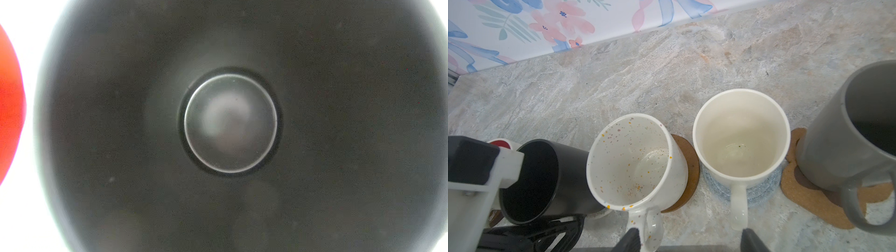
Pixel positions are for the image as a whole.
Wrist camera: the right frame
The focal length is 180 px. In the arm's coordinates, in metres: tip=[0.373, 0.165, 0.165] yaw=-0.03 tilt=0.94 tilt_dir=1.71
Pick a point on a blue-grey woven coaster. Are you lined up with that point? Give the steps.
Blue-grey woven coaster: pixel (766, 190)
Going straight down, the gripper lands at: (714, 233)
Offset right in the image ≈ 0.071 m
Offset up in the image ≈ 0.046 m
Image right, in the arm's axes = (cos(yaw), sin(yaw)) = (cos(-0.03), sin(-0.03)) = (1.000, -0.030)
Image up, in the arm's axes = (-sin(yaw), cos(yaw)) = (0.030, 1.000)
Move = offset right × image right + offset up × image up = 0.071 × (1.000, -0.030) + 0.046 × (0.030, 1.000) = (0.072, 0.044) m
New position = tip + move = (0.373, 0.165) + (0.072, 0.044) = (0.445, 0.209) m
Distance to move = √(0.072² + 0.044²) = 0.084 m
Lined up (within 0.02 m)? 0.084 ≥ 0.02, so no
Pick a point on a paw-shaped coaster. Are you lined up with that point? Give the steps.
Paw-shaped coaster: pixel (815, 198)
Going straight down, the gripper lands at: (714, 233)
Offset right in the image ≈ 0.124 m
Offset up in the image ≈ 0.035 m
Image right, in the arm's axes = (cos(yaw), sin(yaw)) = (cos(-0.03), sin(-0.03)) = (1.000, -0.030)
Image up, in the arm's axes = (-sin(yaw), cos(yaw)) = (0.030, 1.000)
Move = offset right × image right + offset up × image up = 0.124 × (1.000, -0.030) + 0.035 × (0.030, 1.000) = (0.125, 0.031) m
New position = tip + move = (0.373, 0.165) + (0.125, 0.031) = (0.498, 0.196) m
Distance to move = √(0.125² + 0.031²) = 0.129 m
Lined up (within 0.02 m)? 0.129 ≥ 0.02, so no
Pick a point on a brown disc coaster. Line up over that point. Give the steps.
Brown disc coaster: pixel (692, 170)
Going straight down, the gripper lands at: (714, 233)
Offset right in the image ≈ -0.024 m
Offset up in the image ≈ 0.074 m
Image right, in the arm's axes = (cos(yaw), sin(yaw)) = (cos(-0.03), sin(-0.03)) = (1.000, -0.030)
Image up, in the arm's axes = (-sin(yaw), cos(yaw)) = (0.030, 1.000)
Move = offset right × image right + offset up × image up = -0.024 × (1.000, -0.030) + 0.074 × (0.030, 1.000) = (-0.022, 0.075) m
New position = tip + move = (0.373, 0.165) + (-0.022, 0.075) = (0.351, 0.240) m
Distance to move = √((-0.022)² + 0.075²) = 0.078 m
Already lined up (within 0.02 m)? 0.078 ≥ 0.02, so no
